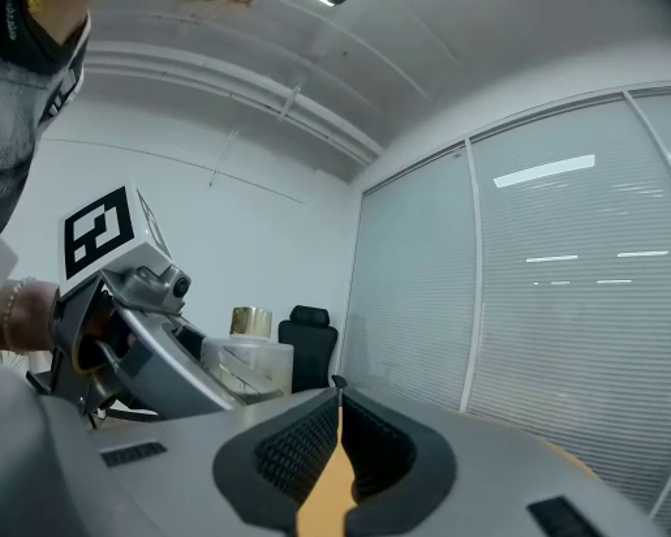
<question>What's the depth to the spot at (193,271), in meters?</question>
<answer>It's roughly 1.349 m from the lens.</answer>
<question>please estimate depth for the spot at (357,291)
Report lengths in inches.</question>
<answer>Close to 65.9 in.</answer>
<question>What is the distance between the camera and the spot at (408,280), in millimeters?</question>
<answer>Close to 1266 mm.</answer>
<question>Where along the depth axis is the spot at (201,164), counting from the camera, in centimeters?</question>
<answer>I'd estimate 145.7 cm.</answer>
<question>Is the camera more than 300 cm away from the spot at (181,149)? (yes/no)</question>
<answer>No.</answer>
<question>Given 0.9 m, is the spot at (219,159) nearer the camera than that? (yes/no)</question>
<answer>No.</answer>
